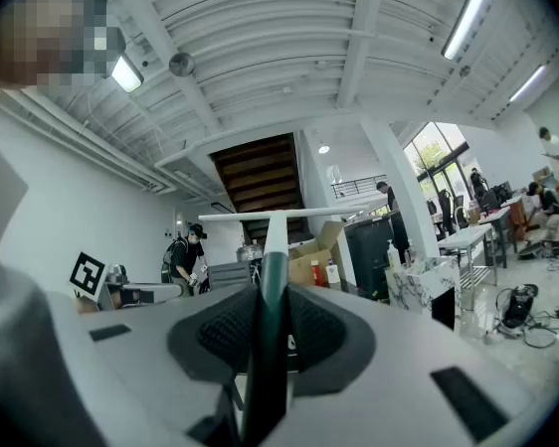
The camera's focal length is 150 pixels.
1. Less than 0.9 m between the lens and the spot at pixel (213, 267)? True or false?
false
2. If you stretched a string from the spot at pixel (213, 267) straight to the spot at pixel (254, 210), how long would it be? Round it.
1.6 m
3. Where along the depth axis is the spot at pixel (195, 135), counting from the camera? Round it.
1.7 m
4. Of the spot at pixel (180, 126) and the spot at pixel (254, 210), which is a longer way from the camera?
the spot at pixel (254, 210)
5. Can you tell how much farther the camera is from the spot at pixel (220, 225) than from the spot at pixel (152, 209)? Round it.
1.7 m
6. How far is the spot at pixel (371, 98) from where the picture was taken? Round it.
1.6 m
7. Work out how far the spot at pixel (195, 135) is from the spot at pixel (371, 98). Round it.
2.6 m
